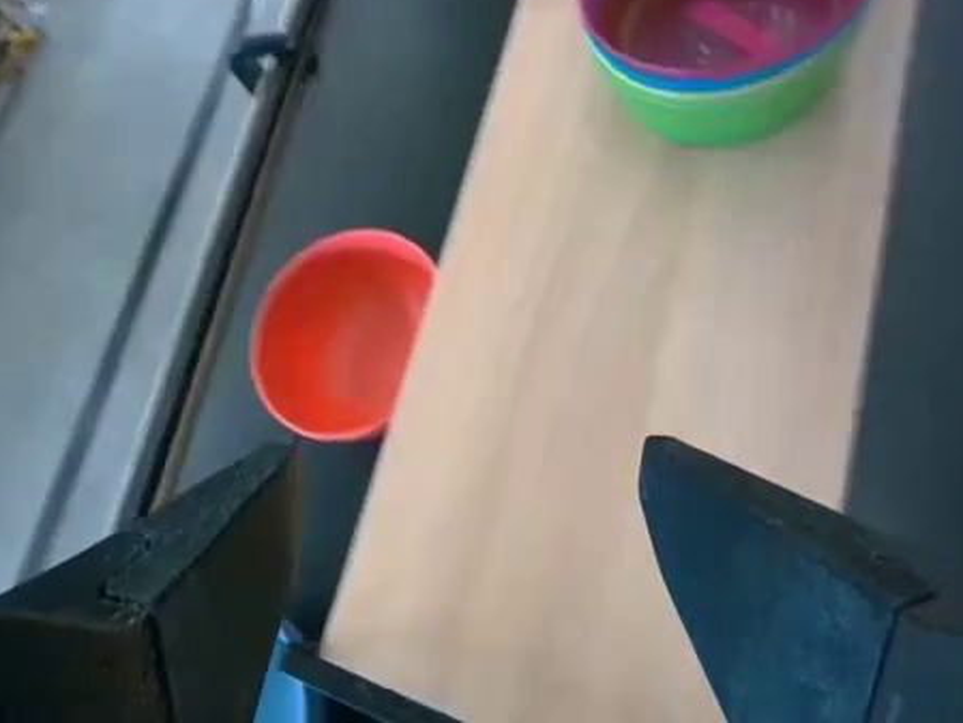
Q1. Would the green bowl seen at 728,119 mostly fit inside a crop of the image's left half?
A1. no

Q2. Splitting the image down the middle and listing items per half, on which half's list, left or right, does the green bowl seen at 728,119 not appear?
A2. left

